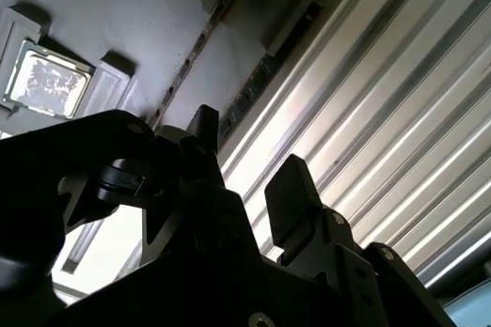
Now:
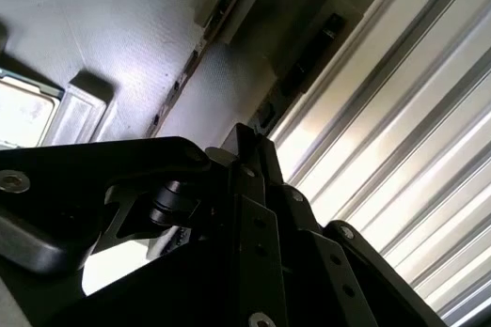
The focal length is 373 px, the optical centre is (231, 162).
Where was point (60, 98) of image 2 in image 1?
[92, 73]
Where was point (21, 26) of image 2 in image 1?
[61, 14]
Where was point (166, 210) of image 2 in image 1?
moved
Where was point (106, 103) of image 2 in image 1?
[130, 77]
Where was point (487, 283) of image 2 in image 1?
[456, 241]
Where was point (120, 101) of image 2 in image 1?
[140, 76]
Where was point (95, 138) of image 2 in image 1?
[120, 107]
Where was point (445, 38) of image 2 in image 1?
[408, 23]
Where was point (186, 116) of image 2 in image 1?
[196, 87]
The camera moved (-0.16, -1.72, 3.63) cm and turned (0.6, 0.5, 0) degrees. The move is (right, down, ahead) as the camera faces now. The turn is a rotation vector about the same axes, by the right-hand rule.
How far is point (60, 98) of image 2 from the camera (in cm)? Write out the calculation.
In image 1: (92, 73)
Lens distortion: small
Corrected for the turn = (92, 73) rotated by (-0.6, -0.5, 0) degrees = (89, 77)
Disparity in x = 89 - 60 = 29 px
Pixels from centre = 89 - 231 = -142 px
Depth = (focal length × move right - pixels from centre × move ahead) / disparity = (373 × (-0.16) - (-142) × 3.63) / 29 = (-59.68 - (-515.46)) / 29 = 455.78 / 29 = 15.7 cm
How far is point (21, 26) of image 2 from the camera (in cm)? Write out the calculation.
In image 1: (61, 14)
Lens distortion: small
Corrected for the turn = (61, 14) rotated by (-0.6, -0.5, 0) degrees = (58, 18)
Disparity in x = 58 - 21 = 37 px
Pixels from centre = 58 - 231 = -173 px
Depth = (focal length × move right - pixels from centre × move ahead) / disparity = (373 × (-0.16) - (-173) × 3.63) / 37 = (-59.68 - (-627.99)) / 37 = 568.31 / 37 = 15.4 cm
